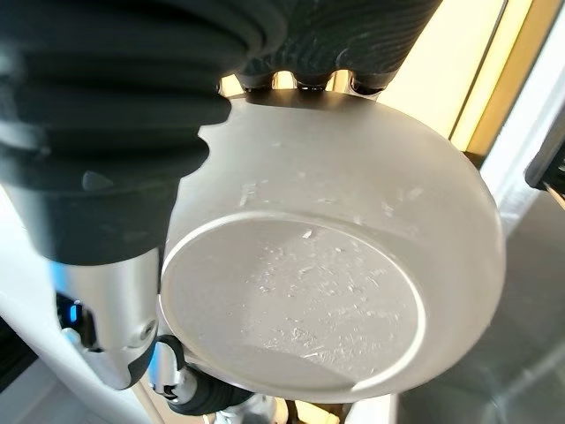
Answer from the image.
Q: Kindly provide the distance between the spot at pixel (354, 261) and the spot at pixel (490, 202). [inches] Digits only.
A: 2.5
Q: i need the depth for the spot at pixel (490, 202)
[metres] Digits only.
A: 0.115
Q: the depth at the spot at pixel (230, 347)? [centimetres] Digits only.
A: 16.1
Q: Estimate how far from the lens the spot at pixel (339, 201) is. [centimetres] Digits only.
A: 9.7
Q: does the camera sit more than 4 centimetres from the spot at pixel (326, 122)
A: yes
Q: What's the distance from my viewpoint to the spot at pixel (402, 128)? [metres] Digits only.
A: 0.108
